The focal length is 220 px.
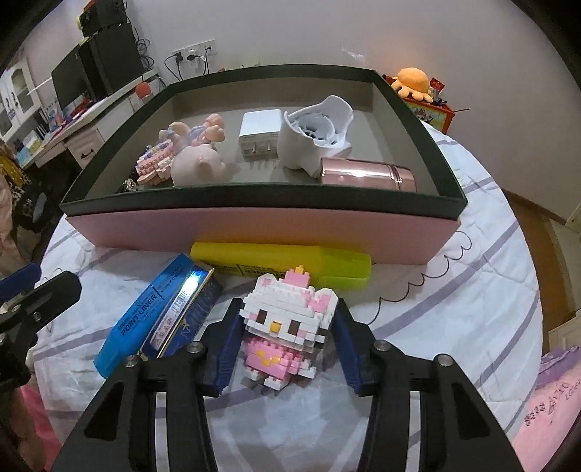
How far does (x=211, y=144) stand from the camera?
0.15 metres

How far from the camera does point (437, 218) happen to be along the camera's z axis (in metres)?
0.09

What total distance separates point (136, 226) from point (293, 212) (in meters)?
0.10

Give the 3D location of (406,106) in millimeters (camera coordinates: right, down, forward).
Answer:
(97, -115, 134)

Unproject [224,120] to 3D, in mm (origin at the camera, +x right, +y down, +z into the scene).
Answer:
(-75, -157, 235)

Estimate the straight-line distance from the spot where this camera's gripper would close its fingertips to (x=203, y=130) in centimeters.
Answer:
14.2

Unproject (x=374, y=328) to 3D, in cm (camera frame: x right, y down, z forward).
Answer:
(4.8, 4.3, 11.0)

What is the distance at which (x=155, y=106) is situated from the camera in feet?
0.69

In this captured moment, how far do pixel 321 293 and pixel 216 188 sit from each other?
6.9 centimetres

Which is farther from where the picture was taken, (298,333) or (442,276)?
(442,276)

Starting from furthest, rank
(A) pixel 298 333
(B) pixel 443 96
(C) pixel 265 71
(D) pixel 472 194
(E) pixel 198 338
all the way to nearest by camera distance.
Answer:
1. (B) pixel 443 96
2. (C) pixel 265 71
3. (D) pixel 472 194
4. (E) pixel 198 338
5. (A) pixel 298 333

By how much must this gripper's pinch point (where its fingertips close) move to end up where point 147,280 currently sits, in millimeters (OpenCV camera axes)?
(-98, -15, 5)

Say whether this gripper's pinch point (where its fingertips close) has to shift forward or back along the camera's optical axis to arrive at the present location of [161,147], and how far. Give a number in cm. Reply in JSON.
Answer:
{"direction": "forward", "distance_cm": 4.7}

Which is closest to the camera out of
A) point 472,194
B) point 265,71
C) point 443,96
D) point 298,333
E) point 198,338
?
point 298,333

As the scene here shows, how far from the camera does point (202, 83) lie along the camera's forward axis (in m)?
0.23

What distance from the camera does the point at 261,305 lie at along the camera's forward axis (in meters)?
0.10

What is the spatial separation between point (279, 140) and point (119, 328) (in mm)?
165

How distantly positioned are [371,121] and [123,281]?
29.1 centimetres

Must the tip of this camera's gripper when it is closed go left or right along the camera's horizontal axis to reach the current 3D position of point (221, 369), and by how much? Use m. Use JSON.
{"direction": "left", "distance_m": 0.024}

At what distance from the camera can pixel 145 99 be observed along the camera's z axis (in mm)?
696

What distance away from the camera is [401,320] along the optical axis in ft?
0.36

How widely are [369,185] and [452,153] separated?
0.623ft

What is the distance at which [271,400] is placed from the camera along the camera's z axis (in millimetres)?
95

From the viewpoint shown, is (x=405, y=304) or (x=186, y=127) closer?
(x=405, y=304)

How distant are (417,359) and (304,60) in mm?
1130

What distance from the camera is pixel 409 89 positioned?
24.79 inches

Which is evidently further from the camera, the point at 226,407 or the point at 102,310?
the point at 102,310
